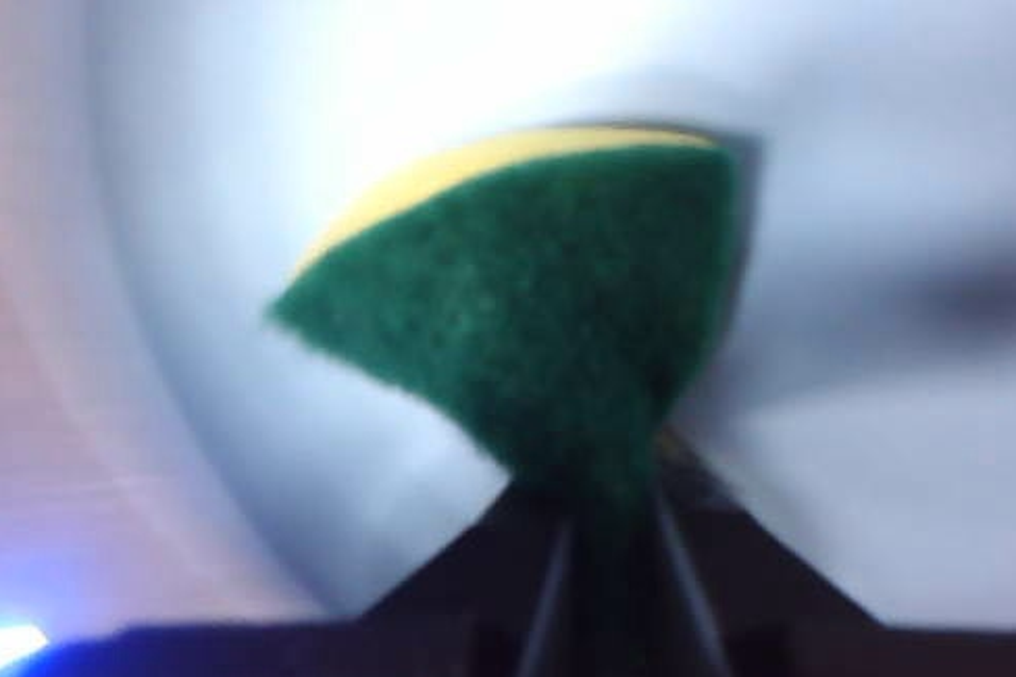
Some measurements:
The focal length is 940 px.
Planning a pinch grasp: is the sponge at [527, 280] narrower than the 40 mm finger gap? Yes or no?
No
